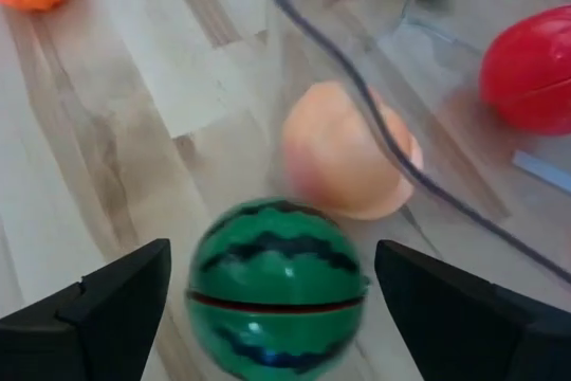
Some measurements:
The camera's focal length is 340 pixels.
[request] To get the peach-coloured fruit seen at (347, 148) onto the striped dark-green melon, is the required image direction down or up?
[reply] down
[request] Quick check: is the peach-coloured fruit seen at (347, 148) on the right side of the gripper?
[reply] yep
